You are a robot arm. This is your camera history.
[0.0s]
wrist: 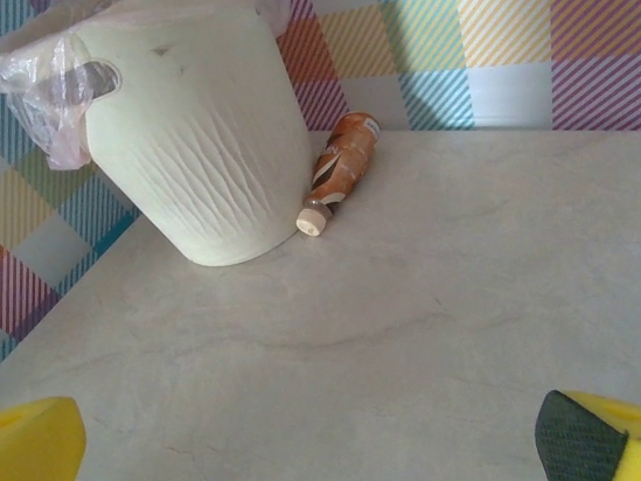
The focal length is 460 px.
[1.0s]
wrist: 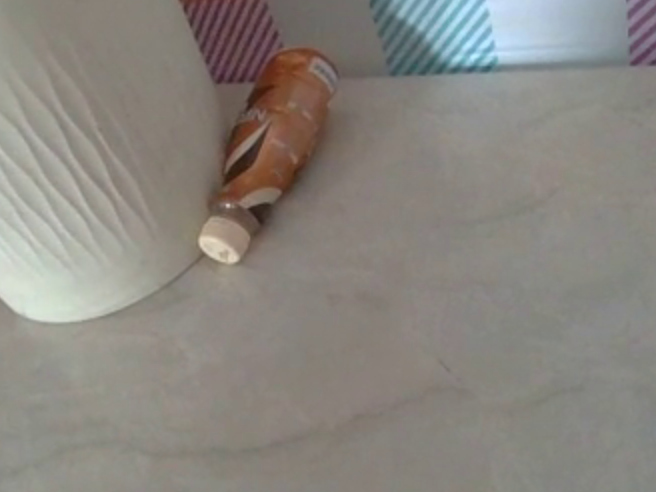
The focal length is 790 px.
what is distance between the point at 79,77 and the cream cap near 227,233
142 mm
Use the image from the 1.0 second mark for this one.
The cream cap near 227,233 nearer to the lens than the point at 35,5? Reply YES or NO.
NO
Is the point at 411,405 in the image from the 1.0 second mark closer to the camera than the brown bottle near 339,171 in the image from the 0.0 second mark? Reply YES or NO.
YES
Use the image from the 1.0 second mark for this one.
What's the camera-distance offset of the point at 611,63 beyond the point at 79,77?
128 mm
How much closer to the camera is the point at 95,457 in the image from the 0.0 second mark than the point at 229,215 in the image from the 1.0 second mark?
94 mm
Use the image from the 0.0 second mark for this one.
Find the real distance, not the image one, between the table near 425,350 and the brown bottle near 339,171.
237 mm
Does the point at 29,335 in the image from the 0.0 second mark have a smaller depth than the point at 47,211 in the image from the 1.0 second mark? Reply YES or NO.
NO
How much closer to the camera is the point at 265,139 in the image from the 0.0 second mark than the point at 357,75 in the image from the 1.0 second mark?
179 mm
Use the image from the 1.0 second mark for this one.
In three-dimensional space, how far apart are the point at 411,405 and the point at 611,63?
292 mm
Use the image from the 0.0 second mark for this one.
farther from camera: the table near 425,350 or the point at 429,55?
the point at 429,55
